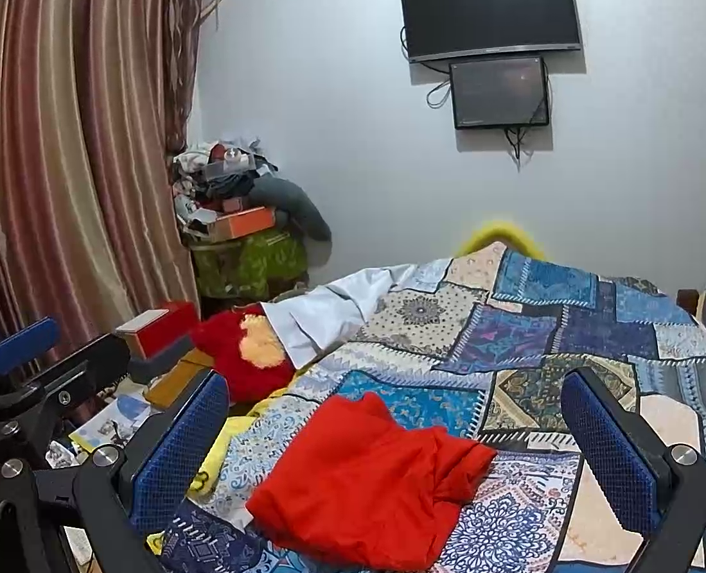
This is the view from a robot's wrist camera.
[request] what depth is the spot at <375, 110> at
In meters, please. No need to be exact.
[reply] approx. 1.7 metres
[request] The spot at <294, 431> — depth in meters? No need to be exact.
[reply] approx. 0.6 metres
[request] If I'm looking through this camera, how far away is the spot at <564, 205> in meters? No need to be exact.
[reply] approx. 1.5 metres
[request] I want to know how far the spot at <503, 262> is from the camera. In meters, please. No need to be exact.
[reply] approx. 1.0 metres
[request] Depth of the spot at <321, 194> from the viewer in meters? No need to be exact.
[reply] approx. 2.0 metres
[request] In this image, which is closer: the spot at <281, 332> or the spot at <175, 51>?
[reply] the spot at <281, 332>
